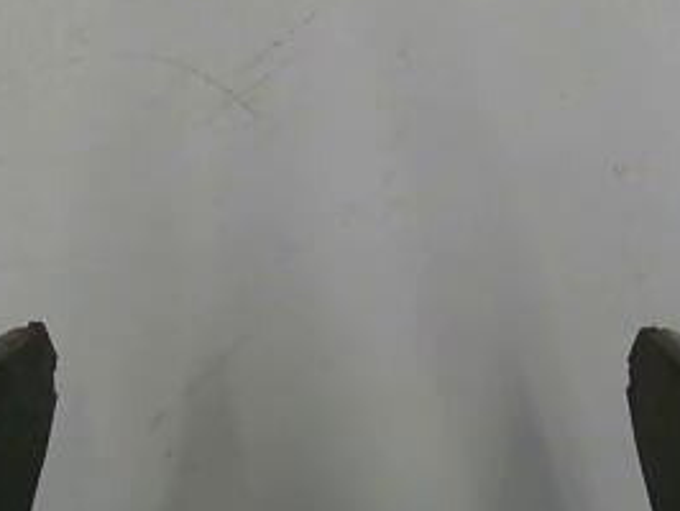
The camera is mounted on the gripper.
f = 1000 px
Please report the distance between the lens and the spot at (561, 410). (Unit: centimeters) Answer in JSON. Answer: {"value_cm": 21.3}
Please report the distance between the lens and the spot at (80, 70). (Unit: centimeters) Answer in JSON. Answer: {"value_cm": 26.4}
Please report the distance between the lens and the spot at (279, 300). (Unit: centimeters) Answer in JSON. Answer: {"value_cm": 22.9}
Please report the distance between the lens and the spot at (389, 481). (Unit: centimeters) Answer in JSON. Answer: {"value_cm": 20.8}
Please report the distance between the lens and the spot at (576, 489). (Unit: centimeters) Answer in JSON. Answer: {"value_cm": 20.5}
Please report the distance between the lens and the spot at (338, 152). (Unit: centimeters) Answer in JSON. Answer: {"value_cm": 24.6}
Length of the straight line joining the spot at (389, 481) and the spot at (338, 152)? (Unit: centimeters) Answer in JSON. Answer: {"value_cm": 8.3}
